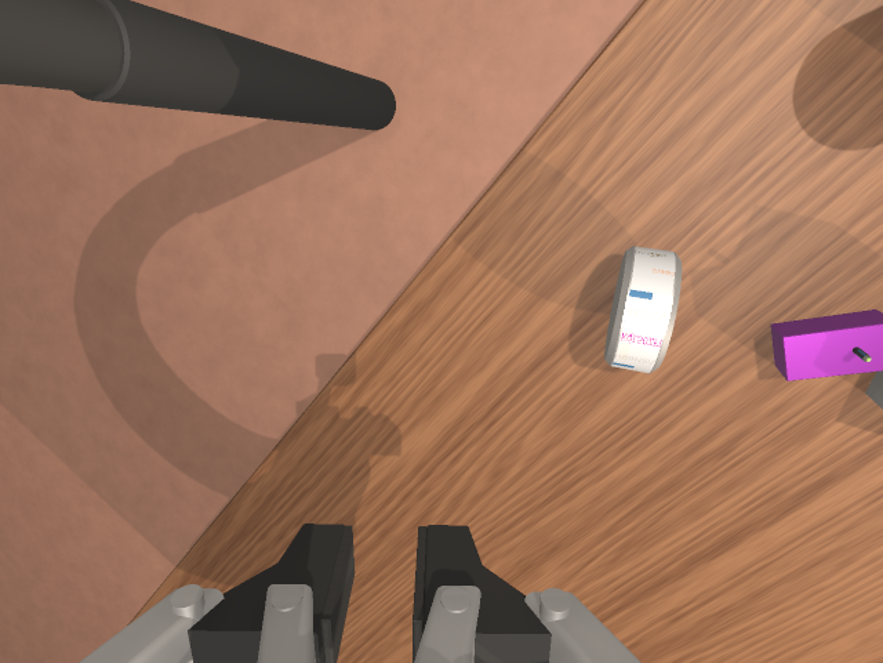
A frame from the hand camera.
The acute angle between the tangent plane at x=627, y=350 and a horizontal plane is 26°.
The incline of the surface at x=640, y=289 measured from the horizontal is 32°.
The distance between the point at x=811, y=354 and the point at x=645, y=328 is 12.6 cm.
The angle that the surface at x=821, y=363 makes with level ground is 0°.
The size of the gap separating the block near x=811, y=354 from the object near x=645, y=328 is 7.7 cm.
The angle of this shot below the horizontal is 66°.
